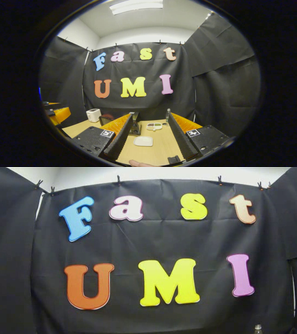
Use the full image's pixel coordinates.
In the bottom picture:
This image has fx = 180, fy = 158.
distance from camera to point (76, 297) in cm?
89.8 cm
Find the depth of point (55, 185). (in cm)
145.5 cm
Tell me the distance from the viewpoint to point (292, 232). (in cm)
92.5 cm
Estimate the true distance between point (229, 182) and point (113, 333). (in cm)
145.1 cm
